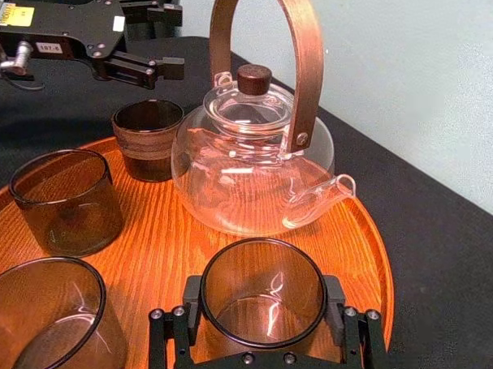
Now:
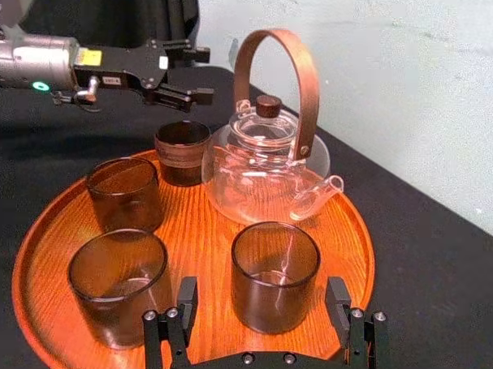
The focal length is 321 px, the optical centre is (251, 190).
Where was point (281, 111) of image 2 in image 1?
[271, 86]
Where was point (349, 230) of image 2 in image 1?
[358, 237]
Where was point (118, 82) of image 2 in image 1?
[58, 49]
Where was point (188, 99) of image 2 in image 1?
[150, 72]
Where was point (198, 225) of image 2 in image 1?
[168, 234]
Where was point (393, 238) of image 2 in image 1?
[413, 246]
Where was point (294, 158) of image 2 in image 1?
[288, 149]
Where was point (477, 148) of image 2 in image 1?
out of view
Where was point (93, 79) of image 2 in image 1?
[23, 45]
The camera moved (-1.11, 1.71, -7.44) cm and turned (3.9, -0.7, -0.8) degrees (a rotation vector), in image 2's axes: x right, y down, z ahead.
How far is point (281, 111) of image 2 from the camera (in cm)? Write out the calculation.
In image 1: (271, 86)
Lens distortion: small
With the camera's turn undone = (271, 86) rotated by (-3.9, 0.7, 0.8) degrees = (276, 110)
Disparity in x = 276 - 281 = -5 px, too small to triangulate
Depth by eye ≈ 34.6 cm
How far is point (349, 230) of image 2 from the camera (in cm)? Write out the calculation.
In image 1: (358, 237)
Lens distortion: small
With the camera's turn undone = (358, 237) rotated by (-3.9, 0.7, 0.8) degrees = (363, 261)
Disparity in y = 261 - 230 = 31 px
Pixels from centre = 261 - 190 = 71 px
Depth = (focal length · move down - pixels from centre · move ahead) / disparity = (321 · 1.71 - 71 · (-7.44)) / 31 = (548.91 - (-528.24)) / 31 = 1077.15 / 31 = 34.7 cm
